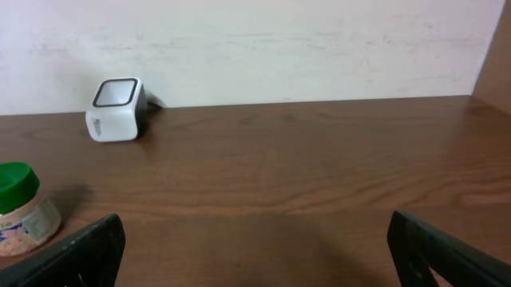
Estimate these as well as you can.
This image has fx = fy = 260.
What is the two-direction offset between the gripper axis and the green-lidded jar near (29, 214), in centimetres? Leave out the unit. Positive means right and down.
-23.2, 10.6
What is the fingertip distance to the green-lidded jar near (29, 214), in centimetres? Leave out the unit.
28.9
